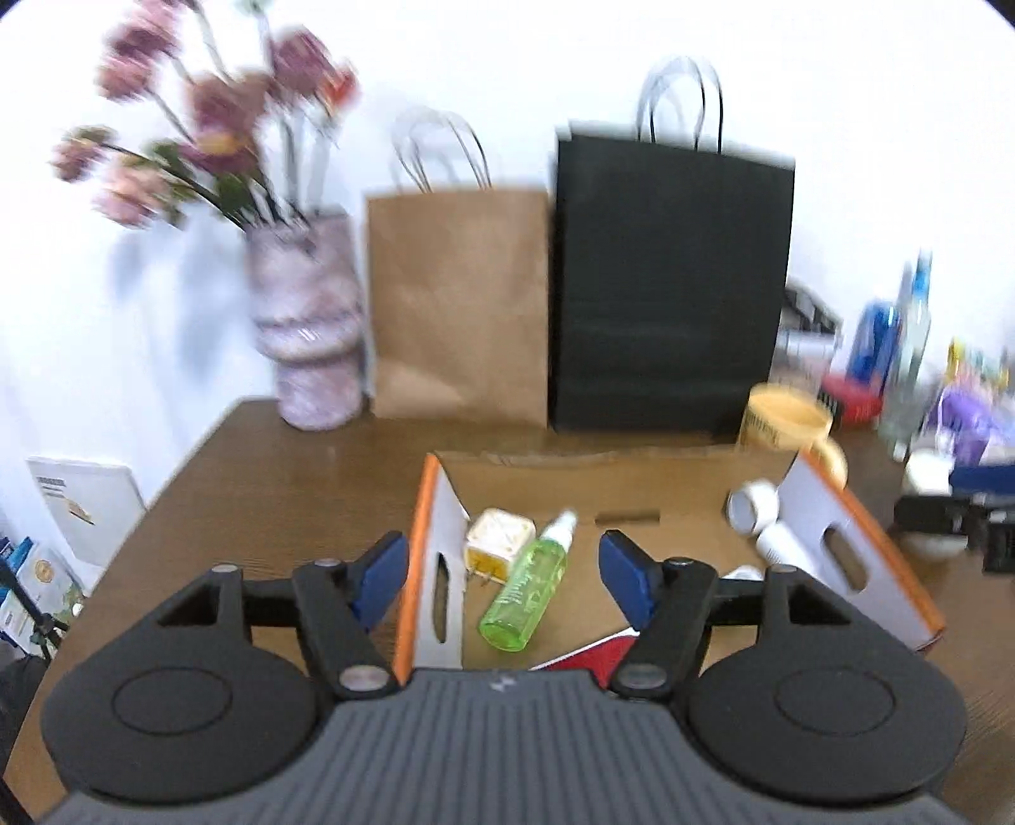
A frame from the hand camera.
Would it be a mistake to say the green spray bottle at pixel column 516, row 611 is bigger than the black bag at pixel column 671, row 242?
Yes
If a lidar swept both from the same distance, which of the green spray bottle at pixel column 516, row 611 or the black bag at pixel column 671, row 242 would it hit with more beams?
The black bag
